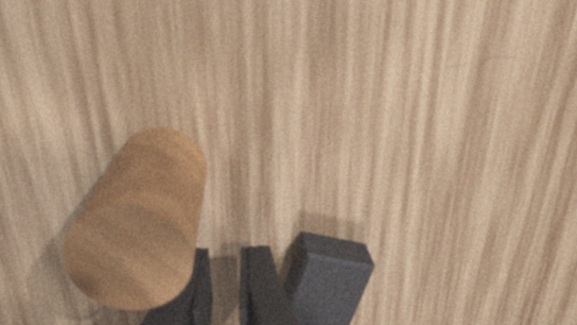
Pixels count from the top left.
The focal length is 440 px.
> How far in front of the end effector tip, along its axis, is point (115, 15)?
~0.016 meters
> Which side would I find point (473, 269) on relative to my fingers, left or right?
right
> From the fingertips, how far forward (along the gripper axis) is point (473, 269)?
~0.016 meters
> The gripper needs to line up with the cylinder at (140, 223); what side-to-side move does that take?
left by 0.016 meters
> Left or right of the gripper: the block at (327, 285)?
right
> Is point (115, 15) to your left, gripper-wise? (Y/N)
Y
